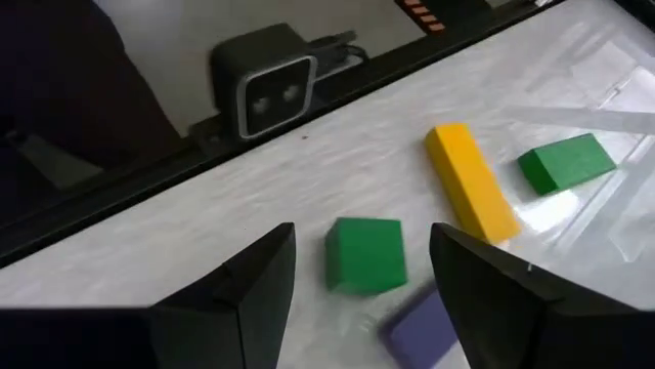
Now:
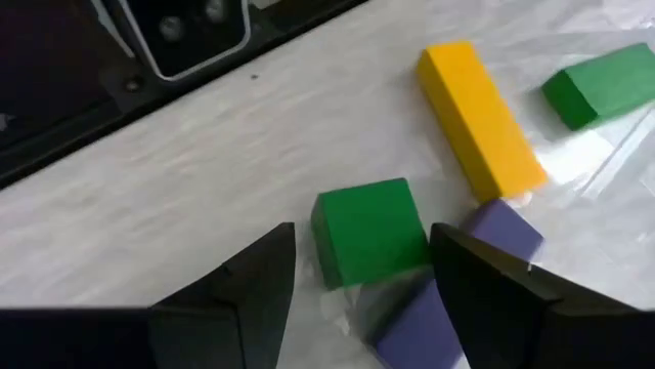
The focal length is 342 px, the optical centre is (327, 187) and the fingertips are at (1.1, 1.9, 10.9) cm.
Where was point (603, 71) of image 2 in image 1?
[561, 152]
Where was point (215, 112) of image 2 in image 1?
[276, 163]
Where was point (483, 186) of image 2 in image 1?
[472, 230]
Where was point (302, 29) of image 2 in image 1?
[341, 102]
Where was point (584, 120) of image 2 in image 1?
[548, 189]
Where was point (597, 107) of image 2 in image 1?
[556, 179]
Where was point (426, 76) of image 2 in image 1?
[432, 146]
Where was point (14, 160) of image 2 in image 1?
[129, 189]
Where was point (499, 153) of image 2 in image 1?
[485, 206]
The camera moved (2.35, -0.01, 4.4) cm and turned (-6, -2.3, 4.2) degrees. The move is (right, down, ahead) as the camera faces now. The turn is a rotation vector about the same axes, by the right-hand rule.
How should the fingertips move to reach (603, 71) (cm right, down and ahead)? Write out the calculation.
Match in image 1: (561, 152)
Lens distortion: small, but the parallax is too slight for a reliable depth
Depth by eye ≈ 15.5 cm
Right of the camera ≈ 12.7 cm
Down from the camera ≈ -5.3 cm
From the fingertips = (right, down, depth) - fingertips = (12.7, -5.3, 15.5) - (1.1, 1.9, 10.9) = (11.6, -7.2, 4.6) cm
Between the fingers? no
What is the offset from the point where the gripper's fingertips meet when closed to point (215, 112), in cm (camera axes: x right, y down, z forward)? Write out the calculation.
Match in image 1: (276, 163)
Lens distortion: small
Corrected for the turn = (276, 163) rotated by (6, 2.3, -4.2) degrees = (286, 130)
Disparity in x = 286 - 215 = 71 px
Pixels from centre = 286 - 327 = -41 px
Depth = (focal length × move right - pixels from centre × move ahead) / disparity = (342 × 2.35 - (-41) × 4.4) / 71 = (803.7 - (-180.4)) / 71 = 984.1 / 71 = 13.9 cm
Right of the camera = (x - centre x) × depth / focal length = (215 - 327) × 13.9 / 342 = -4.6 cm
Down from the camera = (y - centre y) × depth / focal length = (112 - 187) × 13.9 / 342 = -3.0 cm
From the fingertips = (right, down, depth) - fingertips = (-4.6, -3.0, 13.9) - (1.1, 1.9, 10.9) = (-5.7, -4.9, 3.0) cm
Between the fingers? no
